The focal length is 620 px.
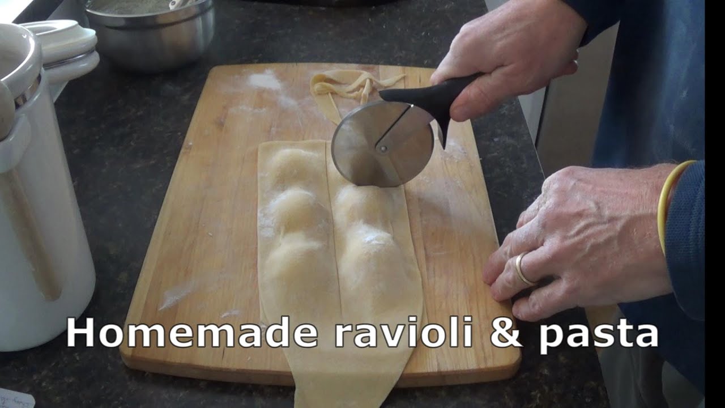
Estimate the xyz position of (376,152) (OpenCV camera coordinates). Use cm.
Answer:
(2, -7, 88)

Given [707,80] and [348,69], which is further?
[348,69]

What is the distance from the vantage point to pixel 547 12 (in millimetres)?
875

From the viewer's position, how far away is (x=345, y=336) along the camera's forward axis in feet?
2.31

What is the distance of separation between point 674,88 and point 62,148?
0.75m

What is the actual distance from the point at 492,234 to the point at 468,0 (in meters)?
0.77

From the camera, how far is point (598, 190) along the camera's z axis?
0.70 metres

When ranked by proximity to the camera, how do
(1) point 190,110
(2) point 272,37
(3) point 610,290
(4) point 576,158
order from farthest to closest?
(4) point 576,158 → (2) point 272,37 → (1) point 190,110 → (3) point 610,290

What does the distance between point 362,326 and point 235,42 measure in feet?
2.50

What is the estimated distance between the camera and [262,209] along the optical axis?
2.84 ft

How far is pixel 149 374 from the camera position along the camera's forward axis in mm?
684

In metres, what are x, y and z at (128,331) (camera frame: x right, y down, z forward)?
(-0.26, 0.14, 0.70)

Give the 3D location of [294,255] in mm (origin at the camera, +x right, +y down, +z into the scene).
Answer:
(-83, 63, 767)

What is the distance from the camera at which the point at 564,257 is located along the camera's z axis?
26.4 inches

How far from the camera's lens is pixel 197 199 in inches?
34.7

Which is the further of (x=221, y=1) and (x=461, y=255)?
(x=221, y=1)

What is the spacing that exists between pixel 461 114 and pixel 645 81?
0.89ft

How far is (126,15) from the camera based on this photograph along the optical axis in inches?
39.8

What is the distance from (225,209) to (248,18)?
62 cm

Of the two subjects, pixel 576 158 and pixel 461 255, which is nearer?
pixel 461 255

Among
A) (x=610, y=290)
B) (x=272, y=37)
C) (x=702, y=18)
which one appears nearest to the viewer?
(x=610, y=290)

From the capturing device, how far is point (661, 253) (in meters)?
0.63

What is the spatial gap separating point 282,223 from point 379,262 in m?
0.15
